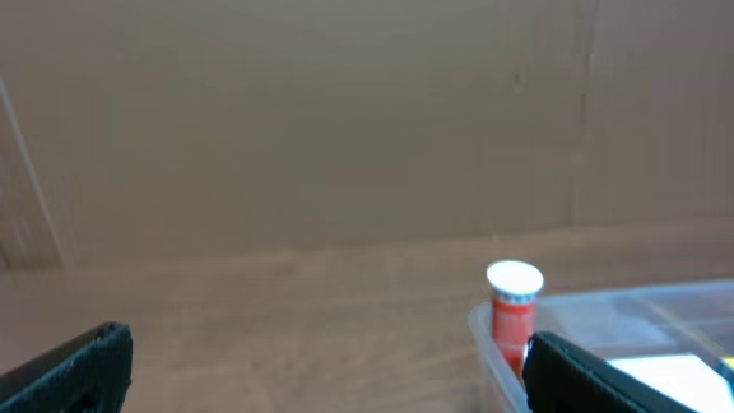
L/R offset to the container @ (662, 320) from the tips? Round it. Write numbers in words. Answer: Twenty-six centimetres right.
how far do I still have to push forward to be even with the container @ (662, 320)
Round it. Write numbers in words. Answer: Eighteen centimetres.
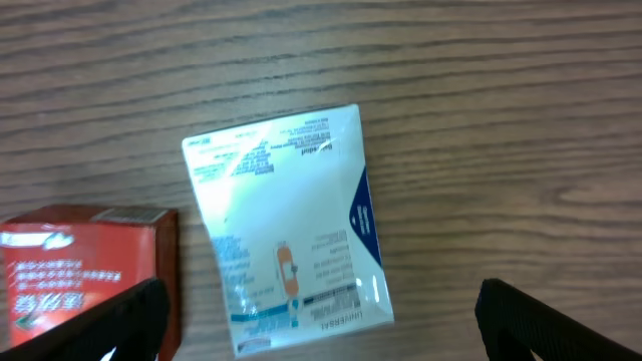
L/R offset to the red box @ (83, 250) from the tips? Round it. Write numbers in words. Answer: Eleven centimetres left.
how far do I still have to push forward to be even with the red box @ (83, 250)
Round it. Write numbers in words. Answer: Five centimetres.
